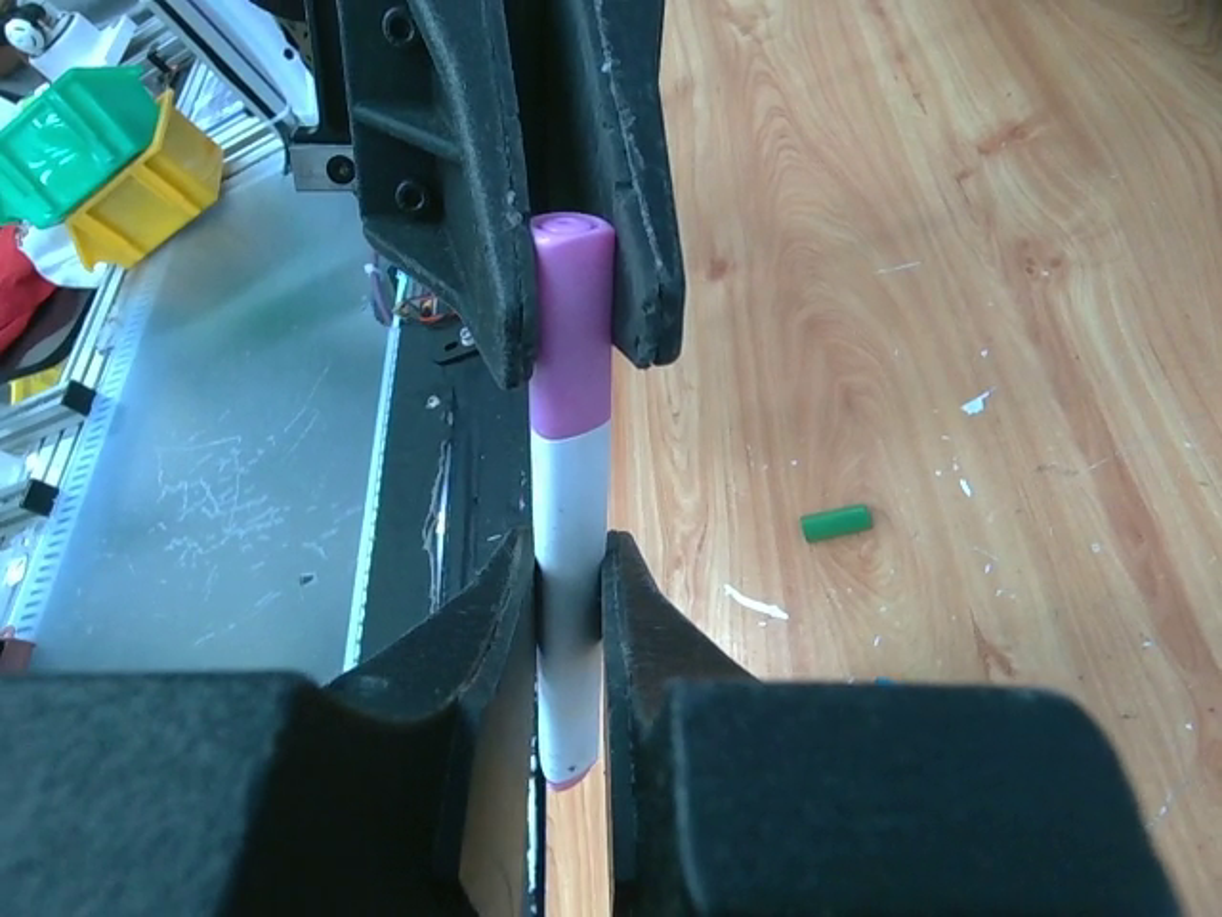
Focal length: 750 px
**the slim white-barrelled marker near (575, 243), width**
1.2 cm

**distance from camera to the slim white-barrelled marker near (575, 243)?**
9.4 cm

